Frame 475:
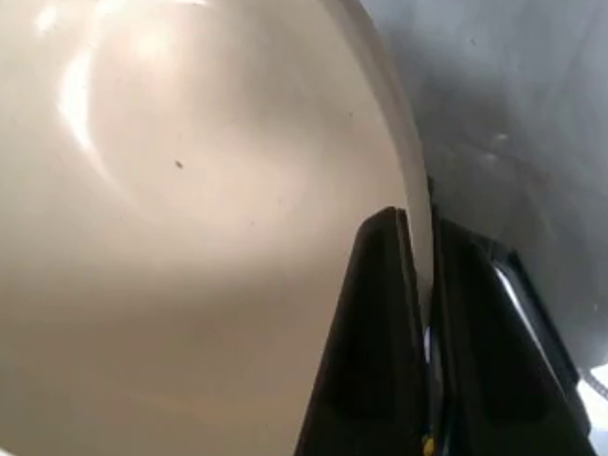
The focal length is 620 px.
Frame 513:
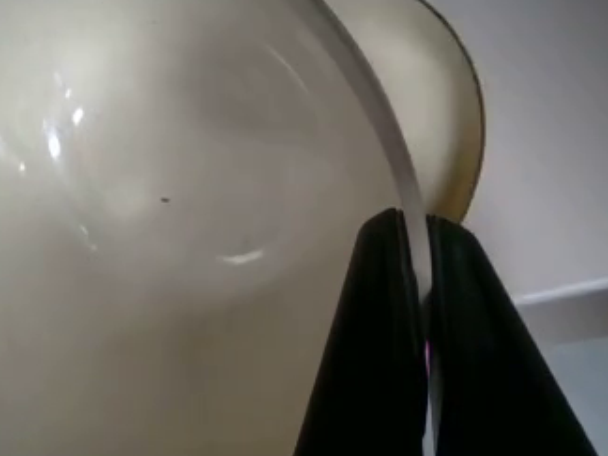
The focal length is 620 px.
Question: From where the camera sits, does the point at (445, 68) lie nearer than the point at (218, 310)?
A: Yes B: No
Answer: B: No

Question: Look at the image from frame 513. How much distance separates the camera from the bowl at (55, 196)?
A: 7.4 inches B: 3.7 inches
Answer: A: 7.4 inches

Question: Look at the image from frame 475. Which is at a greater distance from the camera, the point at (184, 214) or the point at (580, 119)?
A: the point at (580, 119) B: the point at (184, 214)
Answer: A: the point at (580, 119)

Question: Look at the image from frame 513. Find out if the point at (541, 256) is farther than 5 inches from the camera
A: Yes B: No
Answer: A: Yes

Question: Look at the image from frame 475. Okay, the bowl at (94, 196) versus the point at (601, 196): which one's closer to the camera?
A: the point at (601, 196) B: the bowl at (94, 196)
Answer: B: the bowl at (94, 196)

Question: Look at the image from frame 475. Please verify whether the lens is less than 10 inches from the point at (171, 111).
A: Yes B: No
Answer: A: Yes

